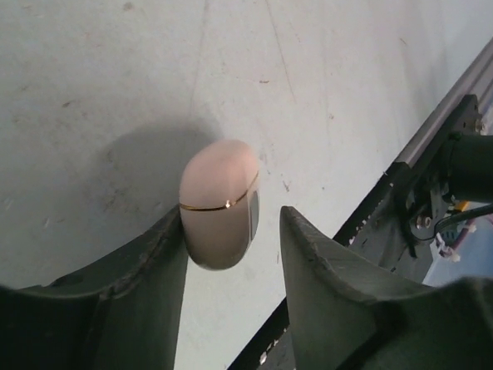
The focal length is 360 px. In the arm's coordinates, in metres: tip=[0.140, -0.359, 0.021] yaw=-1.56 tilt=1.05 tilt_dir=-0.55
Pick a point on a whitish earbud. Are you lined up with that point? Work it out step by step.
Whitish earbud: at (219, 199)
Going straight down, the gripper lands at: (204, 208)
Gap right in the image ≈ -0.024 m (as if seen from straight overhead; perspective puts the point's pixel right of the landing spot)
Gap up in the image ≈ 0.010 m
Image right, in the arm's axes = (cos(yaw), sin(yaw)) = (cos(-1.56), sin(-1.56)) = (0.011, -1.000)
Image up, in the arm's axes = (-sin(yaw), cos(yaw)) = (1.000, 0.011)
Move = gap right × image right + gap up × image up = -0.024 × (0.011, -1.000) + 0.010 × (1.000, 0.011) = (0.010, 0.024) m
Target = tip + move = (0.140, -0.359) + (0.010, 0.024) = (0.150, -0.335) m
Length of the move = √(0.010² + 0.024²) = 0.026 m
Lined up (within 0.02 m)? 0.026 ≥ 0.02, so no
